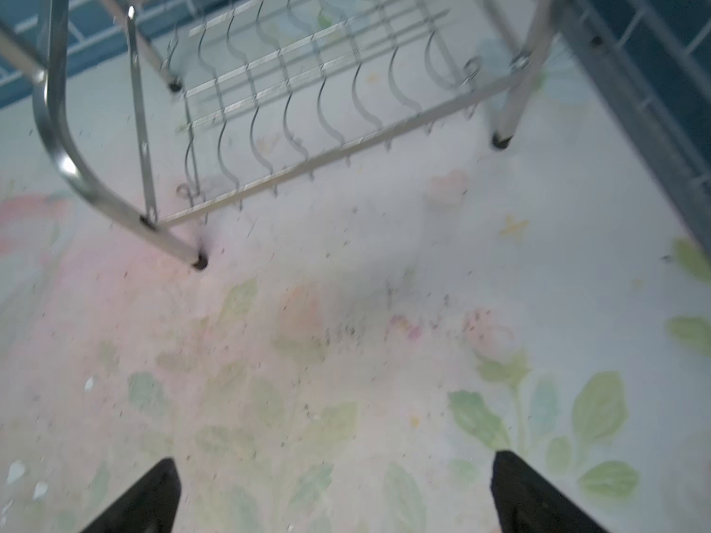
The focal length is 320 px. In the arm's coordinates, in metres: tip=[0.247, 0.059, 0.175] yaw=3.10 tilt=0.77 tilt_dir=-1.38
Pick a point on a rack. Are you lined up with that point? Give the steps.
Rack: pixel (264, 116)
Spot straight below the gripper: (376, 415)
Error right in the picture ≈ -0.116 m
Error up in the picture ≈ 0.294 m
Picture right, in the arm's axes = (cos(yaw), sin(yaw)) = (cos(3.10), sin(3.10)) = (-0.999, 0.042)
Picture up, in the arm's axes = (-sin(yaw), cos(yaw)) = (-0.042, -0.999)
Move = error right × picture right + error up × picture up = -0.116 × (-0.999, 0.042) + 0.294 × (-0.042, -0.999) = (0.104, -0.299) m
Target = tip + move = (0.247, 0.059) + (0.104, -0.299) = (0.351, -0.240) m
Length of the move = √(0.104² + (-0.299)²) = 0.317 m
Lined up (within 0.02 m)? 0.317 ≥ 0.02, so no
